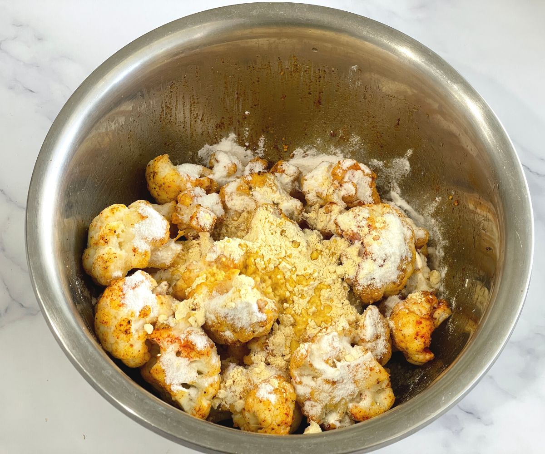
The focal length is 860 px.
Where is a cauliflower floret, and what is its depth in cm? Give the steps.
Location: (226, 295)
Opposite edges: (205, 255), (253, 337)
Apparent size = √((253 − 205)² + (337 − 255)²) = 95 px
True size ≈ 4.4 cm
Depth = focal length × true size / apparent size = 860 × 4.4 / 95 = 39.8 cm
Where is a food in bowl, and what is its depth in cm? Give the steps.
Location: (265, 288)
Opposite edges: (82, 258), (445, 318)
Apparent size = √((445 − 82)² + (318 − 258)²) = 368 px
True size ≈ 17.8 cm
Depth = focal length × true size / apparent size = 860 × 17.8 / 368 = 41.6 cm
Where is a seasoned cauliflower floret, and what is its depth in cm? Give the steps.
Location: (338, 382)
Opposite edges: (291, 356), (388, 408)
Apparent size = √((388 − 291)² + (408 − 356)²) = 110 px
True size ≈ 5.1 cm
Depth = focal length × true size / apparent size = 860 × 5.1 / 110 = 39.9 cm
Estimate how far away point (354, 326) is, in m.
0.415
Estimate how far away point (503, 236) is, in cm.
39.4
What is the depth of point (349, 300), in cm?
43.2
